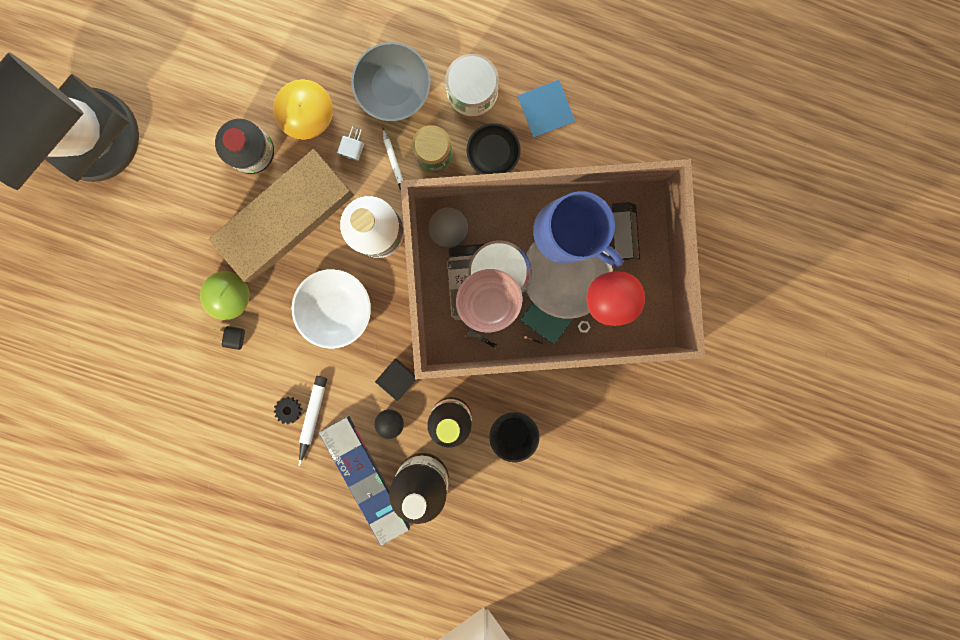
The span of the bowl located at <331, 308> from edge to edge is 0.11m.
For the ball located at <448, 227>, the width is 0.06m.
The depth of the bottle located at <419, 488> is 1.92m.
